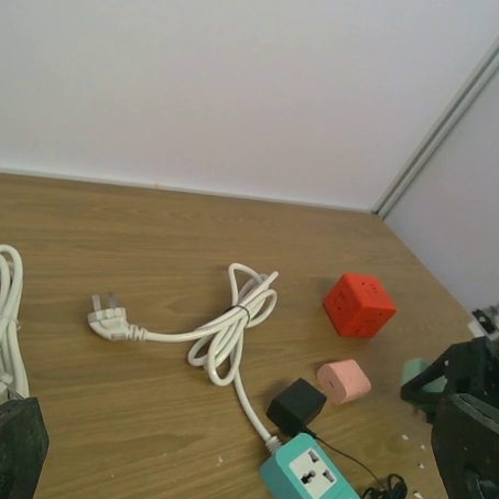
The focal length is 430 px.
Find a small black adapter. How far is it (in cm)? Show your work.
Pixel: (299, 402)
Endpoints: (280, 430), (313, 387)
Span in the image = sqrt((313 - 280)^2 + (430 - 387)^2) = 54 px
Actual span: about 5.3 cm
Distance = focal length * actual span / span in the image = 430 * 5.3 / 54 = 42.2 cm
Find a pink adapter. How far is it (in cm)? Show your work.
Pixel: (343, 380)
Endpoints: (334, 362), (352, 399)
Span in the image = sqrt((352 - 334)^2 + (399 - 362)^2) = 41 px
Actual span: about 4.2 cm
Distance = focal length * actual span / span in the image = 430 * 4.2 / 41 = 44.0 cm
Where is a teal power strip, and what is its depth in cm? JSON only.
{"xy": [306, 484], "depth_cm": 34.6}
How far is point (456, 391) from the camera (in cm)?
39.0
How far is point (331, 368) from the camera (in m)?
0.466
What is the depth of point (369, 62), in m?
0.660
